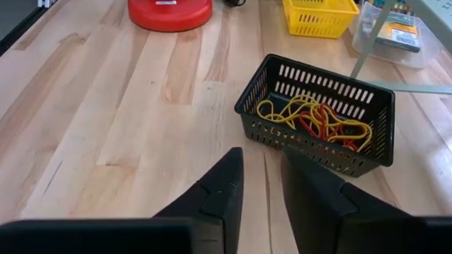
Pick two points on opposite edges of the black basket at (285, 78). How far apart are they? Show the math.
Physical size ≈ 15.5 cm
Edges: (242, 93), (393, 140)
Apparent size = √((393 − 242)² + (140 − 93)²) = 158 px
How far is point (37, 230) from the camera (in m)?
0.033
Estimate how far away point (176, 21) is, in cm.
44.6
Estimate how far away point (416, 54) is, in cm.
42.9
